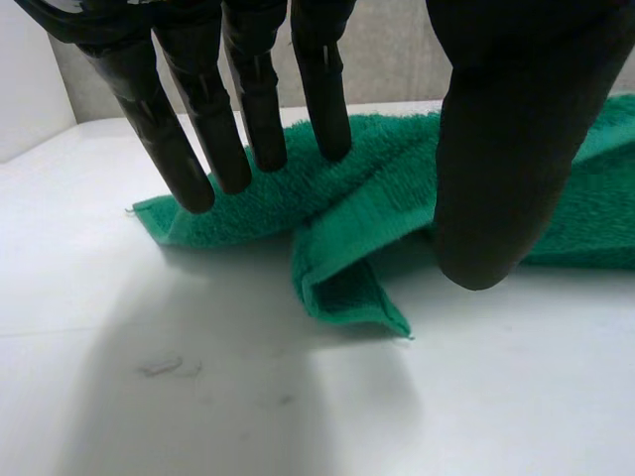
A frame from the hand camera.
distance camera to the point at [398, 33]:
63.0 cm
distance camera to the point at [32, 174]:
41.5 cm
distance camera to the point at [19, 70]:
50.2 cm
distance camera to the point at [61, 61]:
59.7 cm
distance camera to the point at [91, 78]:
61.3 cm
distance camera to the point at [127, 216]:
31.2 cm
